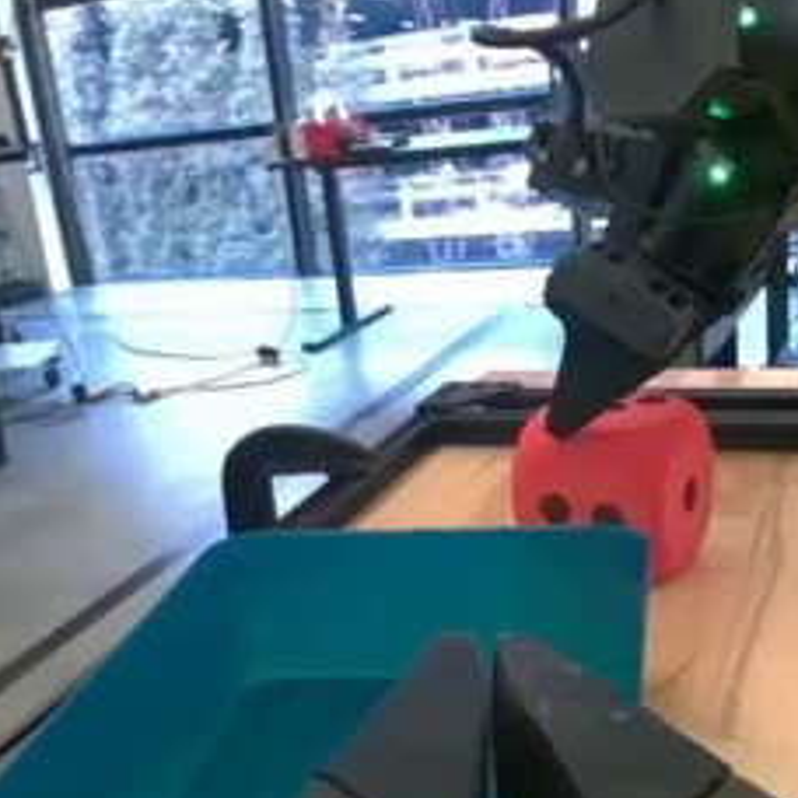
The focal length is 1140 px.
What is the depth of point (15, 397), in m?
4.584
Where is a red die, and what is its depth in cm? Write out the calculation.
Location: (621, 474)
Endpoints: (527, 429), (713, 510)
Apparent size = sqrt((713 - 527)**2 + (510 - 429)**2) = 203 px
Actual size ~ 10.5 cm
Depth = focal length * actual size / apparent size = 1140 * 10.5 / 203 = 59.0 cm
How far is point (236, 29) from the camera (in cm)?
489.8
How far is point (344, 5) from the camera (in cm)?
469.0
